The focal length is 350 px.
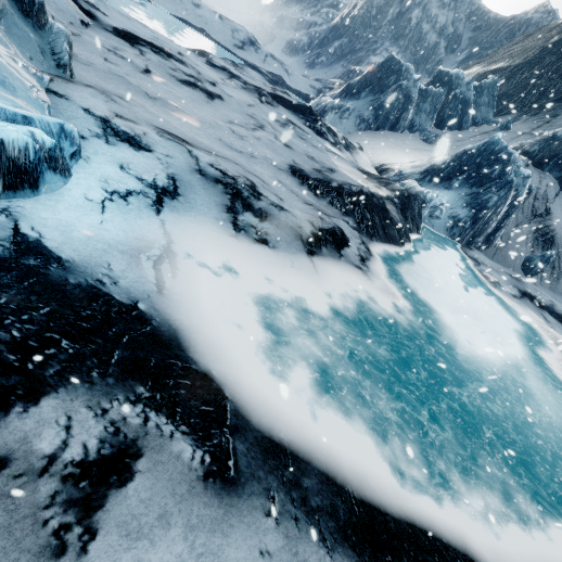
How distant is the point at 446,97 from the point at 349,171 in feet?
85.3

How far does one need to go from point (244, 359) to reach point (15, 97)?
5807 millimetres

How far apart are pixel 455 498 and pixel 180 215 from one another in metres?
6.30

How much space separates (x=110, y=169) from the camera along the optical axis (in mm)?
5958

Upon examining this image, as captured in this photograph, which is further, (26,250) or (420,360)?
(420,360)

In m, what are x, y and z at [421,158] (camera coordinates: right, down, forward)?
(10.77, -9.38, 28.17)

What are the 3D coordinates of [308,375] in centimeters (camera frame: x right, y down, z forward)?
(41, 147, 531)

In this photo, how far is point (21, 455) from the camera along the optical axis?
203 centimetres

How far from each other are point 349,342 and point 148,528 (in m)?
5.04

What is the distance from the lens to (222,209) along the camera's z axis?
24.1ft

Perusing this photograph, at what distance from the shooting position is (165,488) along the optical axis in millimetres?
2481

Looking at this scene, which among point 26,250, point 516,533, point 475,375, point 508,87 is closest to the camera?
point 26,250

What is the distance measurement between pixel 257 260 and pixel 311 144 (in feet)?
47.2

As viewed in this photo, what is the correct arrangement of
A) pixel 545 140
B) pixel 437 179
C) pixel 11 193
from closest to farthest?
1. pixel 11 193
2. pixel 437 179
3. pixel 545 140

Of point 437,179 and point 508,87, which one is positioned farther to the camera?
point 508,87

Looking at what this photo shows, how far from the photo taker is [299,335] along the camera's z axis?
5980 millimetres

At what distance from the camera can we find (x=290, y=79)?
50594mm

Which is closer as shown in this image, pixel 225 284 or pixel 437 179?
pixel 225 284

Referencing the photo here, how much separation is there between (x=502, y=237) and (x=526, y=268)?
8.19 ft

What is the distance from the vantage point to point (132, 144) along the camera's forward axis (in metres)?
6.93

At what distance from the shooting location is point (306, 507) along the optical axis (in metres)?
3.20

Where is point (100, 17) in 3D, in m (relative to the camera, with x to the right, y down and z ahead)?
(-7.02, -10.13, 13.45)

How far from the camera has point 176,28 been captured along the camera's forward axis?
1290 inches
